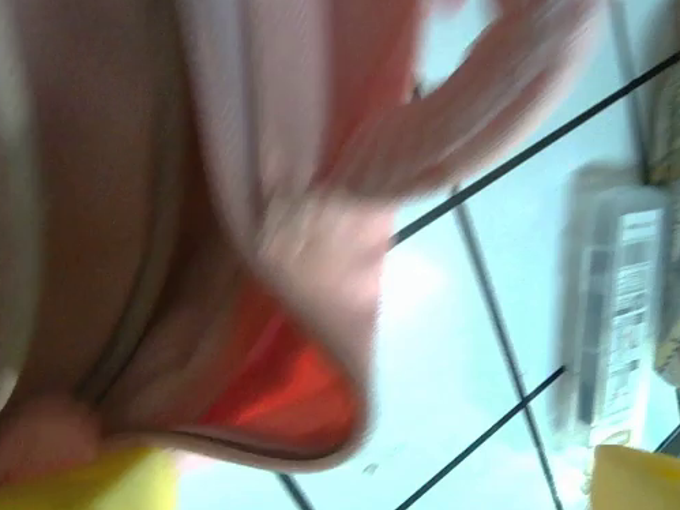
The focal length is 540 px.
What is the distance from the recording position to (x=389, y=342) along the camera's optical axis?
7.43 inches

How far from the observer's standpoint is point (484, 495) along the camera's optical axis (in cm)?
22.9

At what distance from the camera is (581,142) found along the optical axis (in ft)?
0.701

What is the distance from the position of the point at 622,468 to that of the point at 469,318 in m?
0.123

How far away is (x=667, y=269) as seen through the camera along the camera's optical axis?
0.227m

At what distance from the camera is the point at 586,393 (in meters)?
0.229

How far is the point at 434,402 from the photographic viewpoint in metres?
0.204

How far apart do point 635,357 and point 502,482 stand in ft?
0.266

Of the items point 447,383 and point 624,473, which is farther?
point 447,383

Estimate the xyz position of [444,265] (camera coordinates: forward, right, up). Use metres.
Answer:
(0.194, 0.038, -0.004)

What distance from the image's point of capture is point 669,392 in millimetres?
283

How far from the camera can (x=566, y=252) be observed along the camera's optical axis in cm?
22.1

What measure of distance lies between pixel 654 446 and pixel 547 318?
0.134 metres

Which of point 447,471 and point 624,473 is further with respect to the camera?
point 447,471

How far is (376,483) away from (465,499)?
50 millimetres

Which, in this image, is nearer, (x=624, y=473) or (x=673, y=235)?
(x=624, y=473)

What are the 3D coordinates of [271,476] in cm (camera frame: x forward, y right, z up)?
(17.8, -2.3, -7.4)

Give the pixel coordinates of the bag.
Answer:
(139,191)
